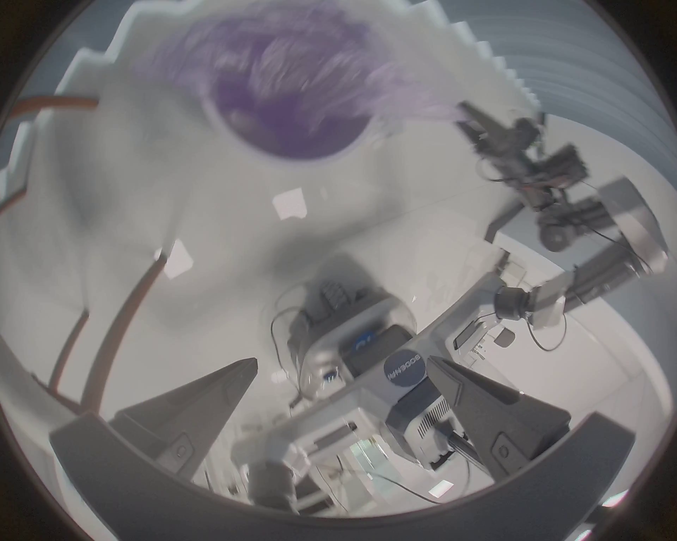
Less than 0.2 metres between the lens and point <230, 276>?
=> No
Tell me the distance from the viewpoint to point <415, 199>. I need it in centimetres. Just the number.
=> 66.3
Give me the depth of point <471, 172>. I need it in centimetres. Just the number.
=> 74.9
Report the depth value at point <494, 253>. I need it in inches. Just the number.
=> 65.1
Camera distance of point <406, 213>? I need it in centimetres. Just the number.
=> 67.6
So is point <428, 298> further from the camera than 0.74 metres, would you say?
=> Yes
